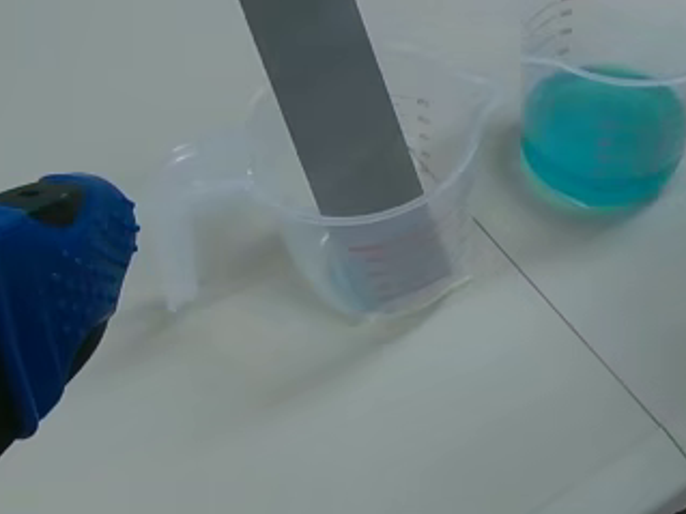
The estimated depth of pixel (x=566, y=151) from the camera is 36.9 cm.
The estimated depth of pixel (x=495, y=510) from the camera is 31.1 cm.
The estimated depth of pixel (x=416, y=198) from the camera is 32.0 cm.
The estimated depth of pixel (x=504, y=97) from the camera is 42.9 cm.
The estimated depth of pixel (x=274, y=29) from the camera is 33.2 cm.
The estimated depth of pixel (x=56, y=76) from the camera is 47.4 cm.
